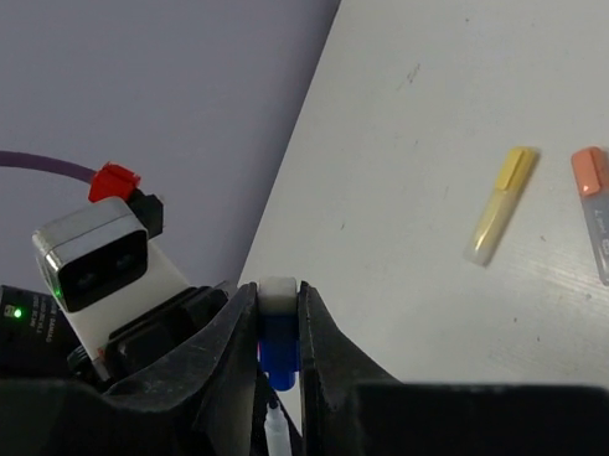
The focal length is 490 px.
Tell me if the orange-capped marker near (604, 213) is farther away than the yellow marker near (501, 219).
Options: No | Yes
No

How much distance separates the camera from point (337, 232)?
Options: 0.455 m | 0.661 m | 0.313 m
0.661 m

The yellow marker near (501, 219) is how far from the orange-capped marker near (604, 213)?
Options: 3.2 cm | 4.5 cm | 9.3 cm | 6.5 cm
9.3 cm

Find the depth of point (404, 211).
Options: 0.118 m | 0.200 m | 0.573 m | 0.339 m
0.573 m

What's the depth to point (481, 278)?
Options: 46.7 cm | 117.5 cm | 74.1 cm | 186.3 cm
46.7 cm

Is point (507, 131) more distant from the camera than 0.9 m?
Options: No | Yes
No

